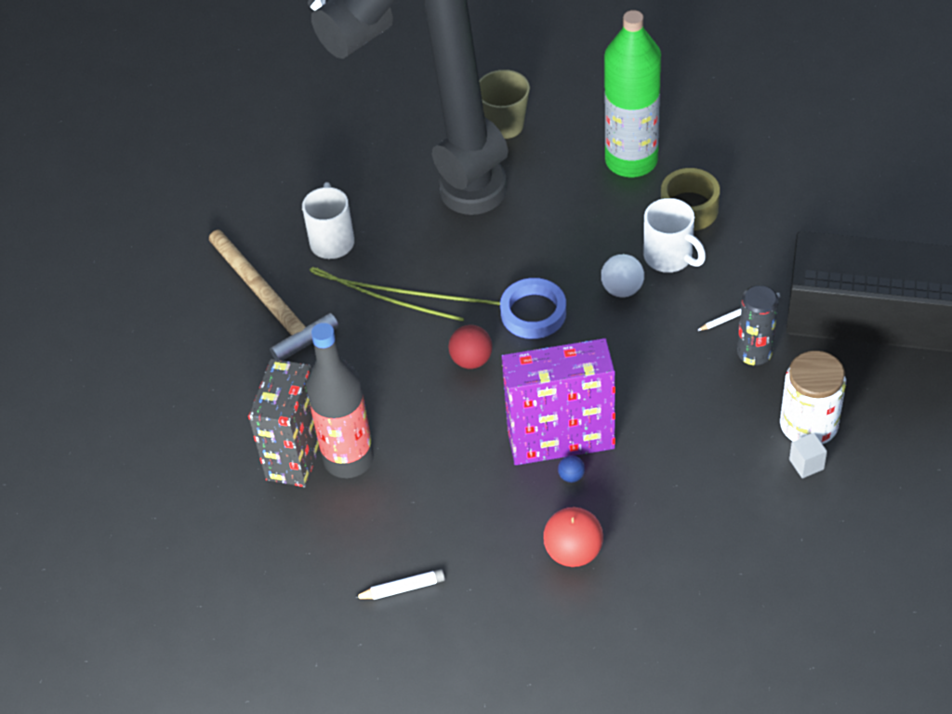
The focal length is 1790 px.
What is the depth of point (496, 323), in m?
2.799
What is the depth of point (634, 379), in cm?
271.6
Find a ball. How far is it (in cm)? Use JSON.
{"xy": [571, 469], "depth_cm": 258.2}
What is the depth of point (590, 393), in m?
2.523
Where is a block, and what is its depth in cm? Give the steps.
Position in the image: (808, 455)
Edges: (800, 438), (815, 472)
Size in the image = sqrt((815 - 800)^2 + (472 - 438)^2) = 37 px
Real size ≈ 5.5 cm
Depth = focal length * real size / size in the image = 1790 * 5.5 / 37 = 266.1 cm
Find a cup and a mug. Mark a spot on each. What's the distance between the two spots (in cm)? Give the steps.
Cup: at (505, 100), depth ≈ 306.1 cm
Mug: at (670, 236), depth ≈ 277.4 cm
Offset in the image plane ≈ 35.6 cm
Depth offset = 306.1 - 277.4 = 28.7 cm
Distance = sqrt(offset in the image plane^2 + depth offset^2) = sqrt(35.6^2 + 28.7^2) = 45.7 cm
